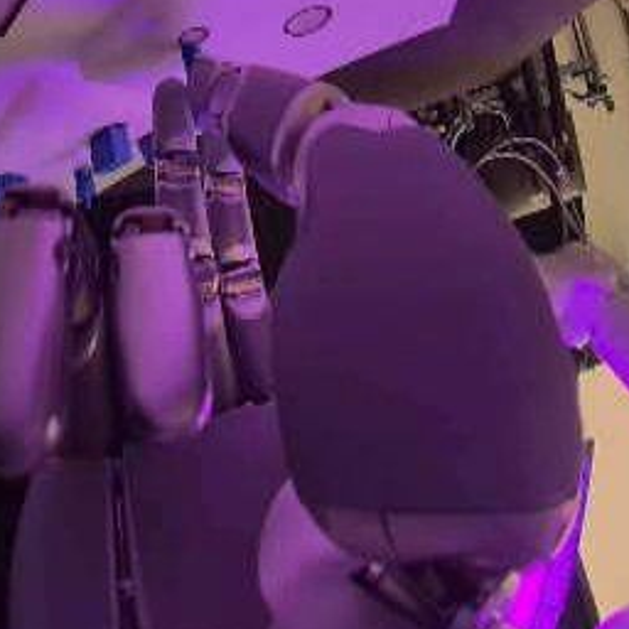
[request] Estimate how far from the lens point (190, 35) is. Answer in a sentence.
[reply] Point (190, 35) sits 97 mm from the camera.
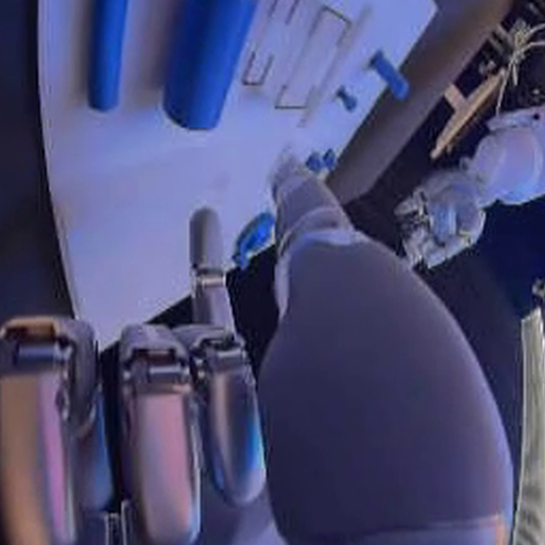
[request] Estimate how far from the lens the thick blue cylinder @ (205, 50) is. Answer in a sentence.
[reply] The thick blue cylinder @ (205, 50) sits 110 mm from the camera.
